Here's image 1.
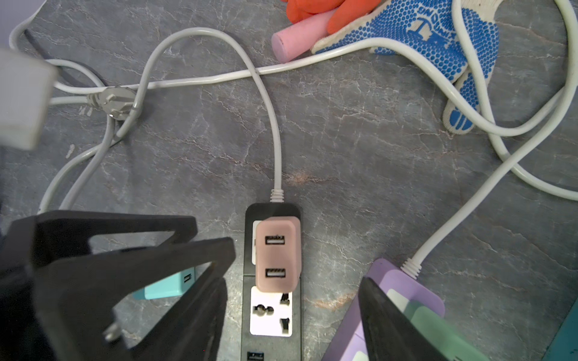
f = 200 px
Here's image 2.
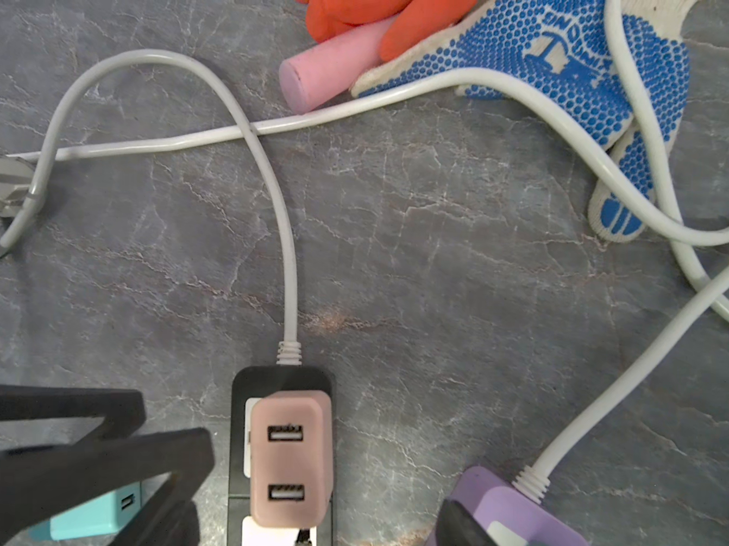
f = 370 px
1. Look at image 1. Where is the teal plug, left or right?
Left.
